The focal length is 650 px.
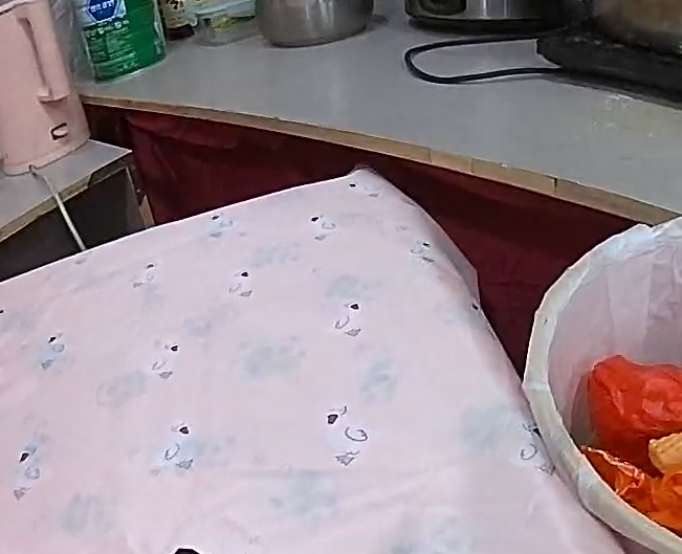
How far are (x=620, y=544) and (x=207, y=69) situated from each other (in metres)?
0.808

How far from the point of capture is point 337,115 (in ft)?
2.023

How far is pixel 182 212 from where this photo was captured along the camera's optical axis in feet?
3.316

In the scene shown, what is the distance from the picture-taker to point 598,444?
1.198 feet

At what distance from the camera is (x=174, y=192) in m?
0.999

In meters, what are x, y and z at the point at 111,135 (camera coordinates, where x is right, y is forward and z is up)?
(-0.376, 0.985, 0.233)

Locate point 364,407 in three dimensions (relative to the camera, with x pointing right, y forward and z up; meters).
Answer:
(0.011, 0.331, -0.068)

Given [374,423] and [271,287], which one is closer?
[374,423]

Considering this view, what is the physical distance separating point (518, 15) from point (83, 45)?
0.662 m

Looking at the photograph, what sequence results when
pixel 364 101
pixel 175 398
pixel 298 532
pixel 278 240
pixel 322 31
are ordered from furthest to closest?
pixel 322 31 > pixel 364 101 > pixel 278 240 > pixel 175 398 > pixel 298 532

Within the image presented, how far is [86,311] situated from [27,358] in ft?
0.192

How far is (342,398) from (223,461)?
0.072 meters

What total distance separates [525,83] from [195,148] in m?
0.482

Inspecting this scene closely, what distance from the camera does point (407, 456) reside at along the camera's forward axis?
299mm

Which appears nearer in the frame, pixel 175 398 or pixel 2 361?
pixel 175 398

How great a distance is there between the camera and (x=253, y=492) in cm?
30.0

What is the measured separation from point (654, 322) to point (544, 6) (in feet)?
1.817

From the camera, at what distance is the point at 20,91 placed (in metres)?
0.802

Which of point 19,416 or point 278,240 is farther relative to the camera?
point 278,240

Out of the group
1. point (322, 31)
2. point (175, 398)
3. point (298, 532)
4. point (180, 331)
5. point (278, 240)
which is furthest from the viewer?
point (322, 31)

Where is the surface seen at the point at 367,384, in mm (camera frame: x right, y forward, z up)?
(14, 345, -58)

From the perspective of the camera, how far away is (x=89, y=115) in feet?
3.157

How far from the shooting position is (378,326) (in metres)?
0.383
